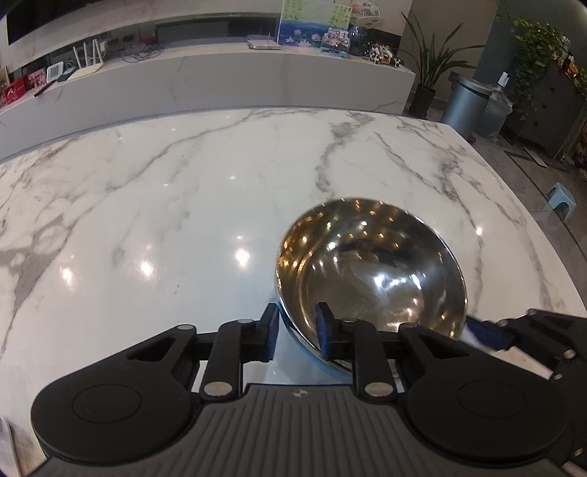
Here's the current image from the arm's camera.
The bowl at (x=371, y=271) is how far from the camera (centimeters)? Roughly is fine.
approximately 19 centimeters
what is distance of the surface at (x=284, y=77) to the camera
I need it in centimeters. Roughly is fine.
approximately 117 centimeters
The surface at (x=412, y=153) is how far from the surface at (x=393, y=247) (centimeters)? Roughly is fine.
approximately 29 centimeters
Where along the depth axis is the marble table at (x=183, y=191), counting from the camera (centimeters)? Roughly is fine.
approximately 28 centimeters
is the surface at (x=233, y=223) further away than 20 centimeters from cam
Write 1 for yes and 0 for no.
1
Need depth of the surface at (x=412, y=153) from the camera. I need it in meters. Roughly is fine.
approximately 0.41 meters
